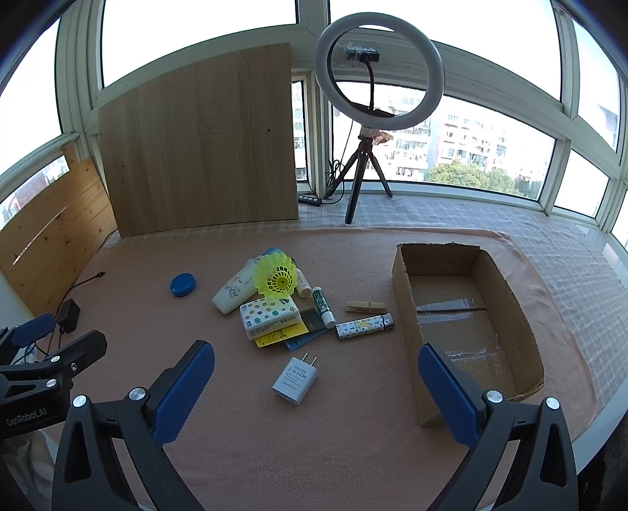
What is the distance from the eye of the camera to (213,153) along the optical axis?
422 mm

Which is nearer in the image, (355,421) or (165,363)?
(355,421)

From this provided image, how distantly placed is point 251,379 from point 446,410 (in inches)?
9.60

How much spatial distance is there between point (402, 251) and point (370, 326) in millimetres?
124

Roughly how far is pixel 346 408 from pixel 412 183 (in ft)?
1.98

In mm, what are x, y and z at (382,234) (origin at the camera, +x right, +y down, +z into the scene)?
(128, -76, 459)

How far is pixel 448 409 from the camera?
0.07 meters

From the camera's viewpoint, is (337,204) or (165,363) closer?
(165,363)

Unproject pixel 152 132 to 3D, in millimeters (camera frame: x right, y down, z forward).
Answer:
(-360, -309, 374)

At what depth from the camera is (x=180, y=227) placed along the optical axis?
512 mm

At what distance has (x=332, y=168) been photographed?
1.744ft

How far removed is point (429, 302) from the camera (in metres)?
0.33

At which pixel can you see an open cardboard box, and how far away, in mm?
[467, 260], 348 mm

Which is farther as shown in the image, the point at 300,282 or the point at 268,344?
the point at 300,282

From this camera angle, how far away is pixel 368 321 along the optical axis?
1.009 feet

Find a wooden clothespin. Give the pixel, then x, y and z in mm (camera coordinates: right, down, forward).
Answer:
(365, 306), at (66, 44, 323)

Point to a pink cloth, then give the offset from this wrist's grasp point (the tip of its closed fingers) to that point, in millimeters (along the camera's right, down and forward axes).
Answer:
(353,432), offset (38, 130, 83)

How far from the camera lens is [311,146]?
1.675ft

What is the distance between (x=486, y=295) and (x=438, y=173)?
422mm

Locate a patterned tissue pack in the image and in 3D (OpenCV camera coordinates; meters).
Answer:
[269,315], at (-0.058, 0.052, 0.290)

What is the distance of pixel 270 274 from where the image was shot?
0.32 m

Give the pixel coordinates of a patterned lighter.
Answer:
(364,325)

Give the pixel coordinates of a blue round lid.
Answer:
(183, 284)
